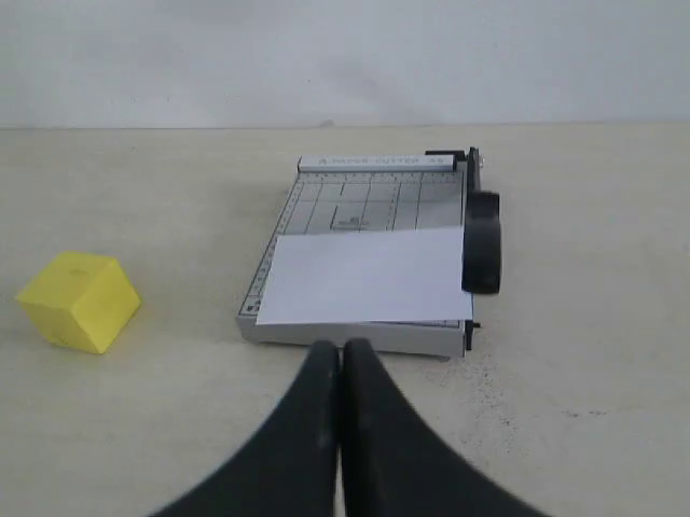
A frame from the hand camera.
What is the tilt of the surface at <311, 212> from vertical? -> 89 deg
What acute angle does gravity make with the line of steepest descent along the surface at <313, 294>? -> 89 deg
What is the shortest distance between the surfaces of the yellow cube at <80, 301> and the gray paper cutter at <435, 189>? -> 11 centimeters
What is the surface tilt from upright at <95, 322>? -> 0 deg
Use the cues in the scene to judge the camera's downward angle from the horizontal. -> 42 deg
